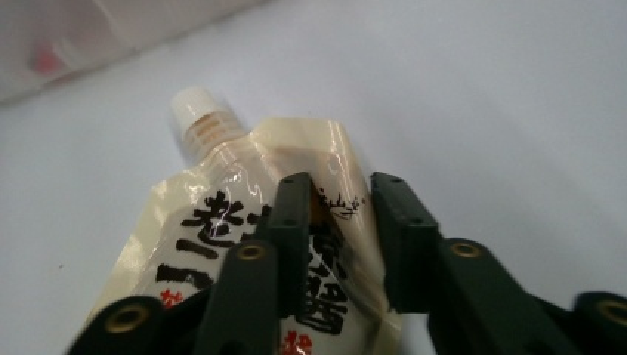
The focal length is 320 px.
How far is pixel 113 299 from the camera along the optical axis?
8.8cm

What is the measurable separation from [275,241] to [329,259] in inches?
0.84

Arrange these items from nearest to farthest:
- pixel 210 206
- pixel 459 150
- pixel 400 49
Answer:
pixel 210 206
pixel 459 150
pixel 400 49

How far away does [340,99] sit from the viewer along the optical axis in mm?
135

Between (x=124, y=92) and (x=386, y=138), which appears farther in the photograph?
(x=124, y=92)

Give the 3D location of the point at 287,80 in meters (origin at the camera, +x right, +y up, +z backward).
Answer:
(-0.011, 0.043, -0.142)

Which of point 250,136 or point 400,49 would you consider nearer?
point 250,136

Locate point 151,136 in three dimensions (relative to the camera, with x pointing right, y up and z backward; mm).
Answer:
(-68, 17, -135)

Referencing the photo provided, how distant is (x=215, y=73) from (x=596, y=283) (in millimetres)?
162

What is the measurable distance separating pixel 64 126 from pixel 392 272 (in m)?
0.15

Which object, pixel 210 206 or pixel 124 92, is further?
pixel 124 92

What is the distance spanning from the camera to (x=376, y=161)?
0.12 m

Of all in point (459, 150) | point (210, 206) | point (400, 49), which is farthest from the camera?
point (400, 49)

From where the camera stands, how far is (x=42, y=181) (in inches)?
5.12

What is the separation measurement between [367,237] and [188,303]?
0.142ft

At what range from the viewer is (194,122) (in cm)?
11.2

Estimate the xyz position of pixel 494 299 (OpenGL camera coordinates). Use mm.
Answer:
(29, -20, -51)

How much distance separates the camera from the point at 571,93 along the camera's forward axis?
0.13 meters

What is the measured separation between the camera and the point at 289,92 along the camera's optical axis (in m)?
0.14

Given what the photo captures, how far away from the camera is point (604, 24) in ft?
0.46

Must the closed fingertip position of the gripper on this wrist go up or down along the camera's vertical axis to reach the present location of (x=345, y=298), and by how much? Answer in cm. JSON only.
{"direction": "down", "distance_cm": 2.3}

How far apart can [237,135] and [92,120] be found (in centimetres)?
8.1

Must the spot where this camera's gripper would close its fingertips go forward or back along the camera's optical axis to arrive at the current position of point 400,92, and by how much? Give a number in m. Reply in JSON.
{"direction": "forward", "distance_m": 0.022}

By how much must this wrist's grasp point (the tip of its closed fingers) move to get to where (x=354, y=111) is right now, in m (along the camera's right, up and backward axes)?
(0.008, 0.034, -0.020)

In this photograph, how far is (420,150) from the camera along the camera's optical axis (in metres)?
0.12

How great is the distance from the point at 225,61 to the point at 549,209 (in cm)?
14.4

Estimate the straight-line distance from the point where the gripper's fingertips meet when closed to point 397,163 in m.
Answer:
0.03
